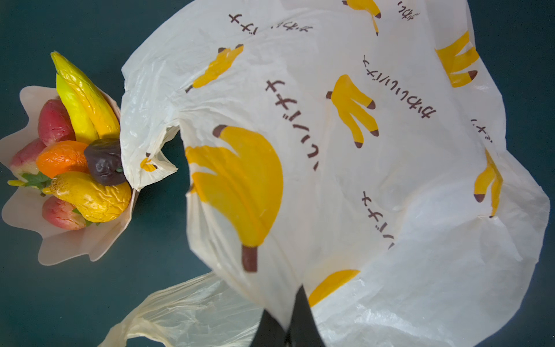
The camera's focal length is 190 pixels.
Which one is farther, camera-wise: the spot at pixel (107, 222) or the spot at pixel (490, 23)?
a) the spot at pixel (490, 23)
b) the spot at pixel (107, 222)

b) the spot at pixel (107, 222)

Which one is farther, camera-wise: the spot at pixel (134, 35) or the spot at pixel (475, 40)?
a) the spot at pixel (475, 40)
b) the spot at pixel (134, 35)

b) the spot at pixel (134, 35)

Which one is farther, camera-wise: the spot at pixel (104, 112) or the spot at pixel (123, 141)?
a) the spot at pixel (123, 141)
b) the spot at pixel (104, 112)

b) the spot at pixel (104, 112)

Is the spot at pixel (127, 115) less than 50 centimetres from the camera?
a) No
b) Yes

b) Yes

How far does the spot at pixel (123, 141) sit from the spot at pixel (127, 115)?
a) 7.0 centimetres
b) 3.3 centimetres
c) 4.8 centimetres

b) 3.3 centimetres

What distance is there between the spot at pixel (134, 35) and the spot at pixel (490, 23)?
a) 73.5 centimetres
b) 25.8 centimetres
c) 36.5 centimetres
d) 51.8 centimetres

d) 51.8 centimetres

